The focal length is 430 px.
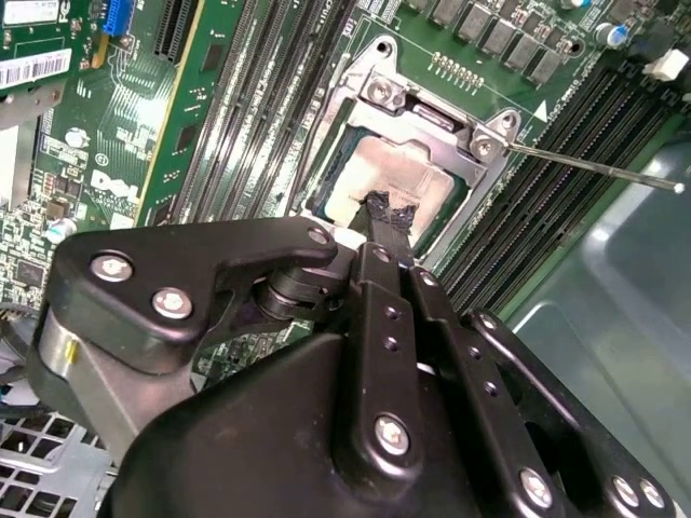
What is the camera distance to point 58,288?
6.7cm

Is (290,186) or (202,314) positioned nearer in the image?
(202,314)

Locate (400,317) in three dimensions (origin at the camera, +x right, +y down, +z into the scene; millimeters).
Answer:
(12, 13, 94)

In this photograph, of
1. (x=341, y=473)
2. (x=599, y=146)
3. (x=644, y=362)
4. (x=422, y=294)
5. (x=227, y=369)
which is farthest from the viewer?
(x=227, y=369)

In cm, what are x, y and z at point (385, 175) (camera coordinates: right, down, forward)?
(1.7, -3.2, 17.0)

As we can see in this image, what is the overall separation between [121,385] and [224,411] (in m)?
0.018

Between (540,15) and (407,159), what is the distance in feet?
0.217

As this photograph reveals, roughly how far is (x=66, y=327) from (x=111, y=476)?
0.711 ft

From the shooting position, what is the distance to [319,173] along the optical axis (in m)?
0.175

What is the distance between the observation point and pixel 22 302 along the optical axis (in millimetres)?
212

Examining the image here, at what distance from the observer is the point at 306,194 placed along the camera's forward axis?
0.586 ft

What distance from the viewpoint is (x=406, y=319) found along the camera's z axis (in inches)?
3.72

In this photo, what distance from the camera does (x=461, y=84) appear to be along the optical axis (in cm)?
15.9

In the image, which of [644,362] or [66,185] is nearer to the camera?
[644,362]

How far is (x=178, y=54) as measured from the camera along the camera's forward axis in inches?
5.71

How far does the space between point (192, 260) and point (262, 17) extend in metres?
0.104

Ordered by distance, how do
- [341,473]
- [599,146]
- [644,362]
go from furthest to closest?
[599,146], [644,362], [341,473]

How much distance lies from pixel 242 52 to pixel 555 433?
150mm

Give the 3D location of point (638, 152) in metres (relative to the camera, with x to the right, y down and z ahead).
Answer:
(0.117, -0.042, 0.169)

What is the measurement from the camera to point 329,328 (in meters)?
0.109

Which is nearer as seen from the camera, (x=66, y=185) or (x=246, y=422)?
(x=246, y=422)

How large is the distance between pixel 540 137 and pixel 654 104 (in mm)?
42

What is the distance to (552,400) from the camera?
0.321 feet
